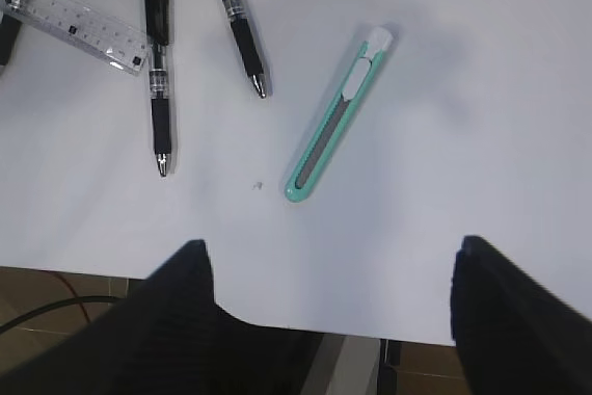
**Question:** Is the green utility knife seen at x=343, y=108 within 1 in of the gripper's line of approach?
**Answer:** nope

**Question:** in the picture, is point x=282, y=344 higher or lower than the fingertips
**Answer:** In the picture, point x=282, y=344 appears lower than the fingertips.

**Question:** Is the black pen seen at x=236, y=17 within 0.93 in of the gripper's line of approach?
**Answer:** nope

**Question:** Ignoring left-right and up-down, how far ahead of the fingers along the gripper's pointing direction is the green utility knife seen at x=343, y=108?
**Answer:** The green utility knife seen at x=343, y=108: 21.2 cm.

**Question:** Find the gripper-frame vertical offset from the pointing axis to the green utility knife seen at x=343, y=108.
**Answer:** Shift 4.2 cm down.

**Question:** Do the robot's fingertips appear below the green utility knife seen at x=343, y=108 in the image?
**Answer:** Yep.

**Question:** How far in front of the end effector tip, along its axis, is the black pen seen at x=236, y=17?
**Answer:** Something like 24.7 cm.

